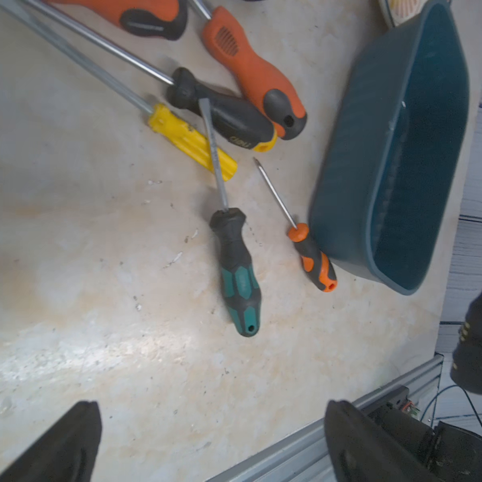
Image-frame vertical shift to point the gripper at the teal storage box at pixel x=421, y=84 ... up
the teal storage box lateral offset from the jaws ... 264 mm to the right
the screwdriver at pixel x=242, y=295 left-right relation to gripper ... right
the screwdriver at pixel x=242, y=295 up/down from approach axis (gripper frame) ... 29 mm down
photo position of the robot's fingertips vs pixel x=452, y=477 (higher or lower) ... higher
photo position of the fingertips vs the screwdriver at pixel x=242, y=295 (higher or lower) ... lower
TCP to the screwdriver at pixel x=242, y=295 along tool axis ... 104 mm
